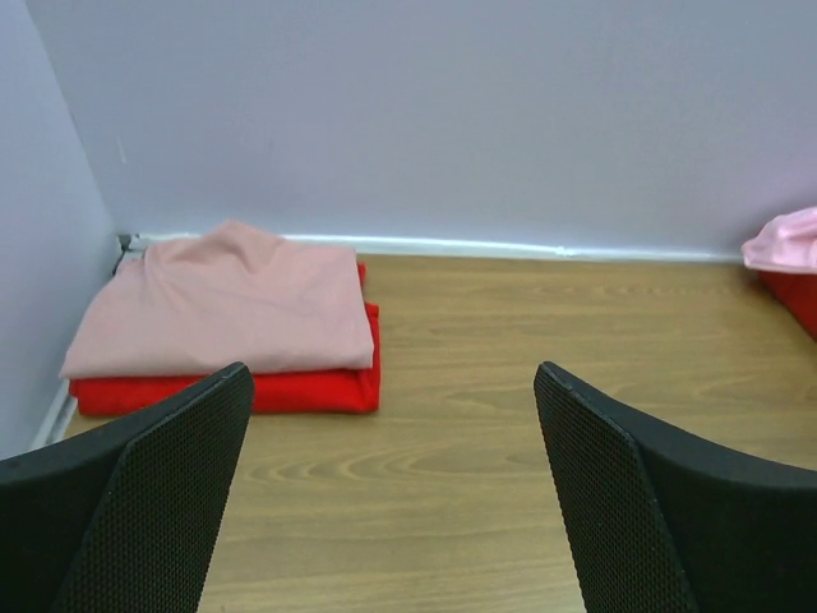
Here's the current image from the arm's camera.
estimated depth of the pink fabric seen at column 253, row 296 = 0.518 metres
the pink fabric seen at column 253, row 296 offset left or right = 0.158 metres to the left
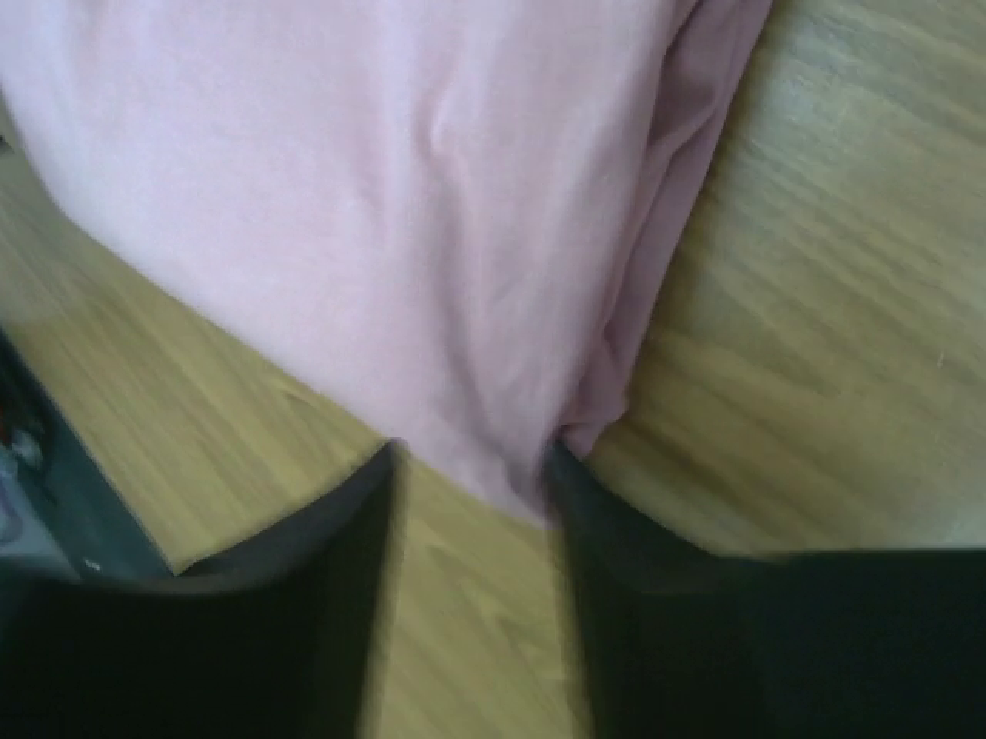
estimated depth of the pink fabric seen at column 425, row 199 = 0.152 metres
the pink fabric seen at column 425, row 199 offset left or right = 0.011 metres to the left
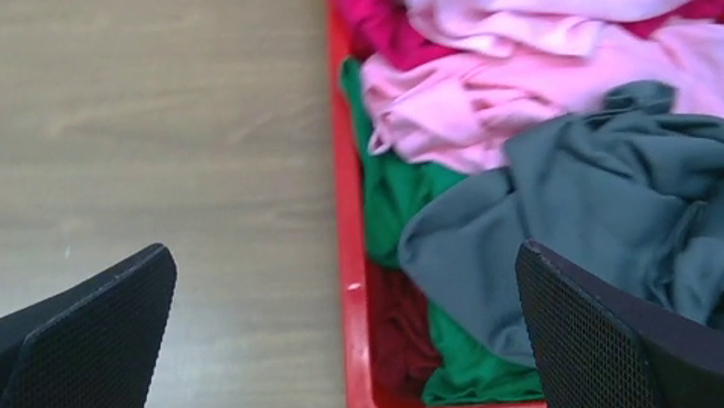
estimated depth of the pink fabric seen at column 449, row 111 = 0.322 metres
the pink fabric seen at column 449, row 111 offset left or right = 0.053 metres to the right
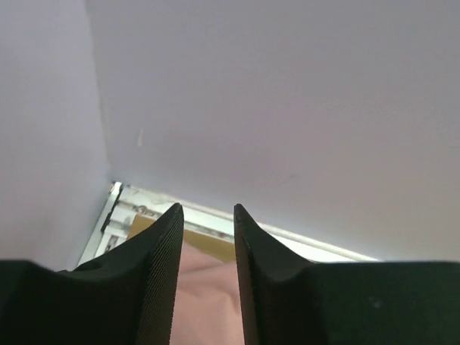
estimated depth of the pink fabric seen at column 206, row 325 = 0.301 metres
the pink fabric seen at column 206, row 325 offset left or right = 0.007 metres to the left
